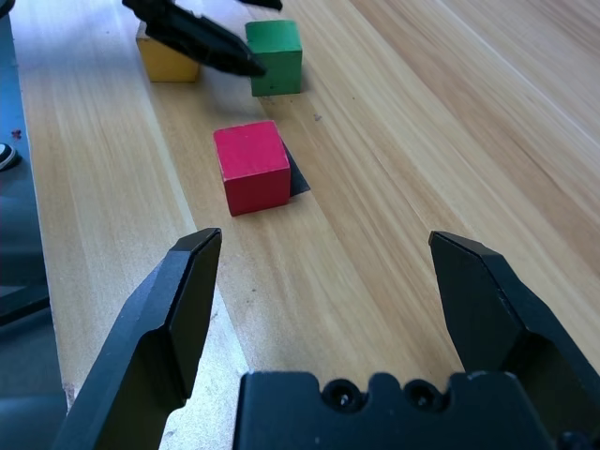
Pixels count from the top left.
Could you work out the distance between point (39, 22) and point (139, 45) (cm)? 14.6
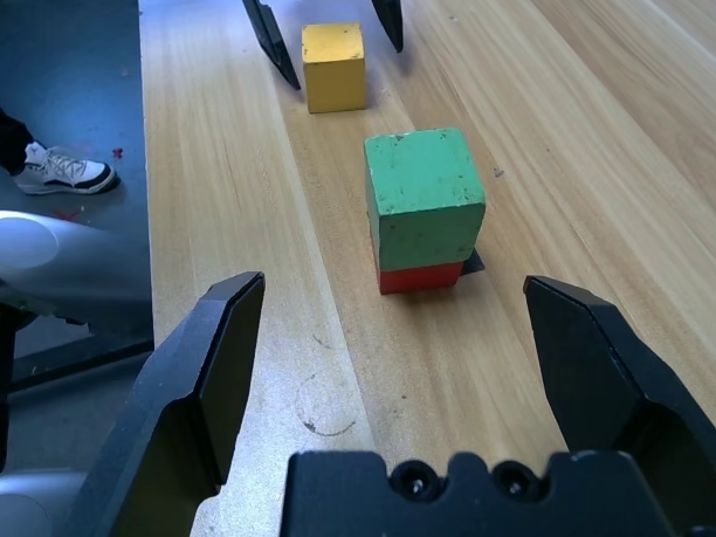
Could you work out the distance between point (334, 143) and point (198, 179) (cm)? 8.7
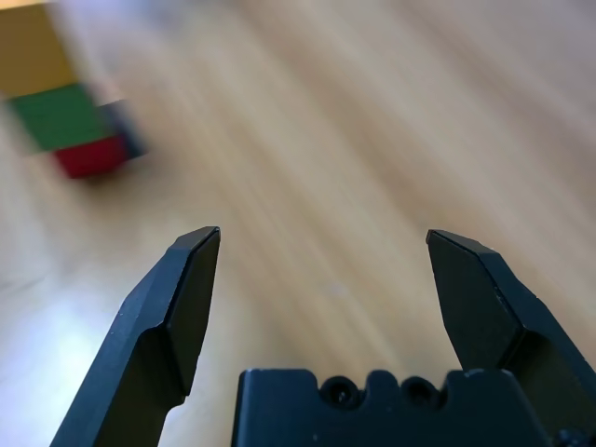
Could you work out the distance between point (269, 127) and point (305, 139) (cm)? 3.0
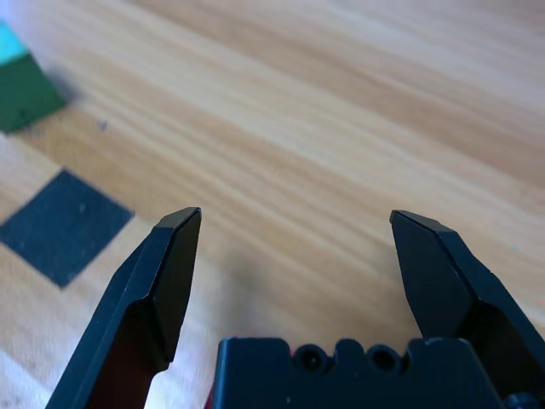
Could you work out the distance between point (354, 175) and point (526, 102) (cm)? 13.7
